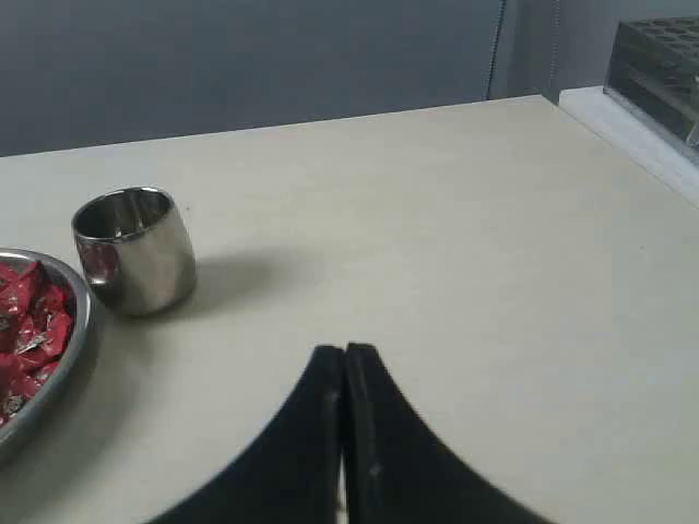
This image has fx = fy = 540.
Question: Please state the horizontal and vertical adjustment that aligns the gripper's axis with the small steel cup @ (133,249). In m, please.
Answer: Aligning the claw with the small steel cup @ (133,249) in the gripper frame takes 0.138 metres to the left and 0.059 metres down.

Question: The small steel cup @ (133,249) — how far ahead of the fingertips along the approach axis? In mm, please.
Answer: Looks like 232 millimetres.

